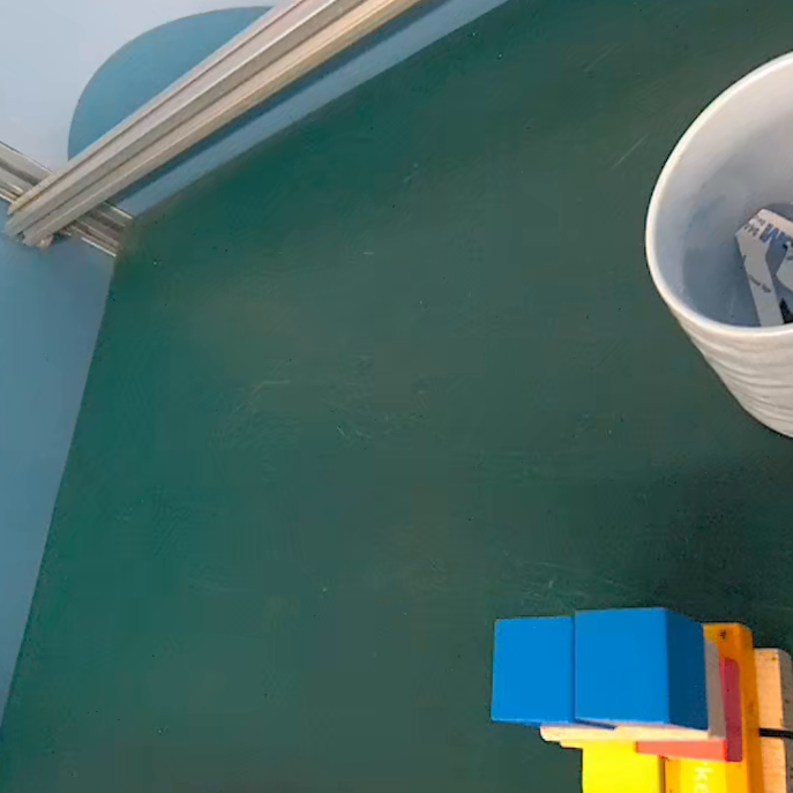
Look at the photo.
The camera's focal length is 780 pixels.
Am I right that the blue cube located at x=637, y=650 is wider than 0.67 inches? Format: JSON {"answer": true}
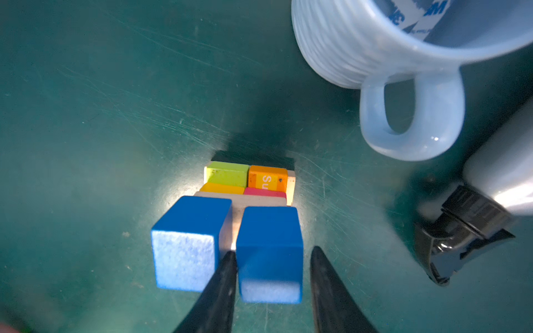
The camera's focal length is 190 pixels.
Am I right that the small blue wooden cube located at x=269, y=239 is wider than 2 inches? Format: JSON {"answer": false}
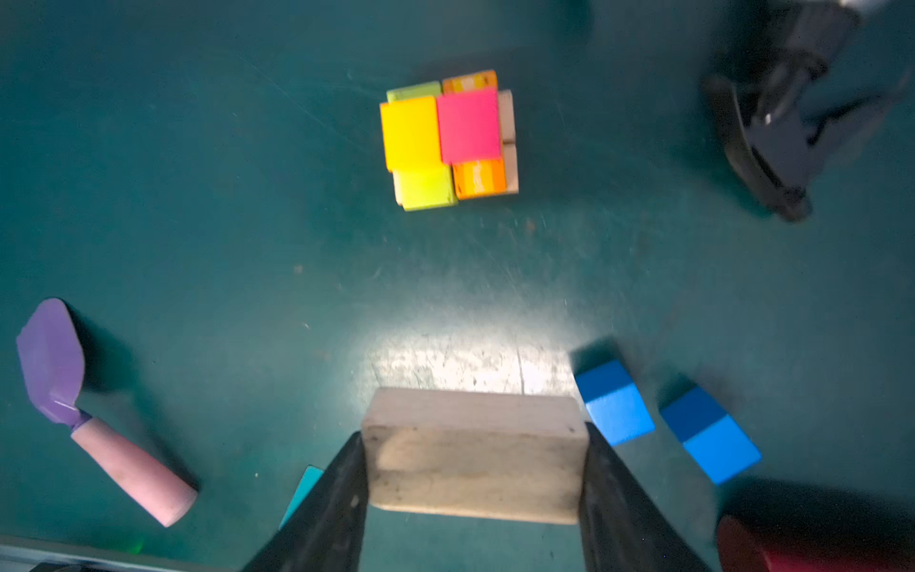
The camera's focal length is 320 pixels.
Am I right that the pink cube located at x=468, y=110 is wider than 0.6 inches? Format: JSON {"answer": true}
